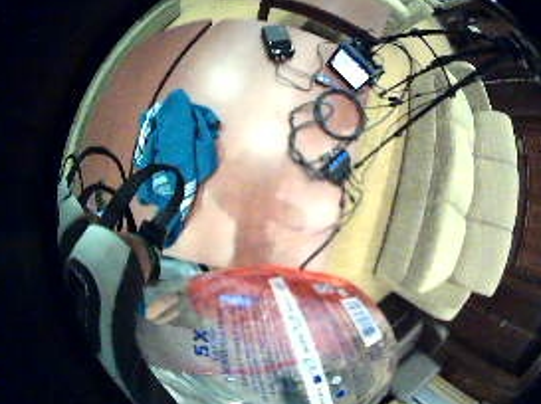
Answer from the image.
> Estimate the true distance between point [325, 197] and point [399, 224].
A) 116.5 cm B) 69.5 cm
B) 69.5 cm
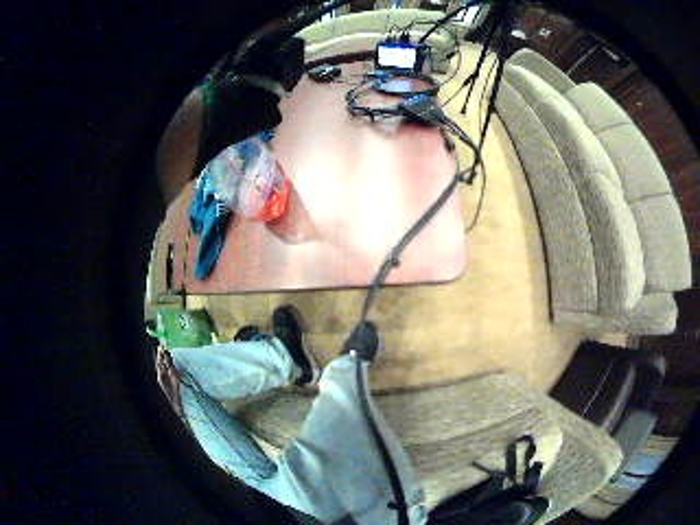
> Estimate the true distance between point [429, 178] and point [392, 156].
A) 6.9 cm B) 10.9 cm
A) 6.9 cm
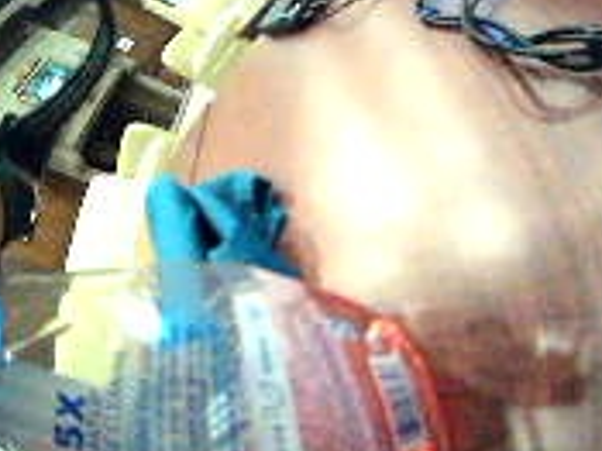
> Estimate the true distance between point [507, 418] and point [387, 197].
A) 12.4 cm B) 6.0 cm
A) 12.4 cm
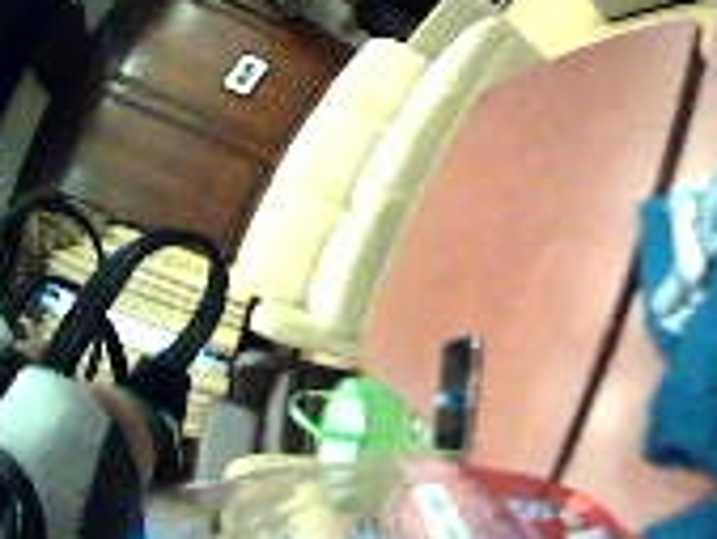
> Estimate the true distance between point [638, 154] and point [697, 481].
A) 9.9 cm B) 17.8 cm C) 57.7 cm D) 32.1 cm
D) 32.1 cm
